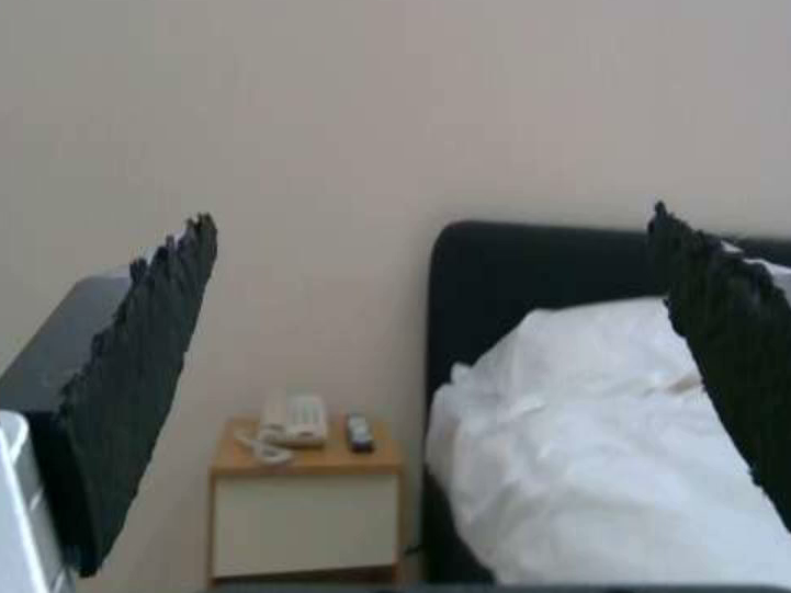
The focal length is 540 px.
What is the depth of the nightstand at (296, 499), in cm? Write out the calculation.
Actual span ≈ 38.8 cm
Opposite edges: (210, 501), (403, 498)
Span in pixels = sqrt((403 - 210)^2 + (501 - 498)^2) = 193 px
Distance = focal length * actual span / span in pixels = 540 * 38.8 / 193 = 108.6 cm
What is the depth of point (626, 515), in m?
0.661
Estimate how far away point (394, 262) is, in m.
1.492
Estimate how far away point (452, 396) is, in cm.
130.7
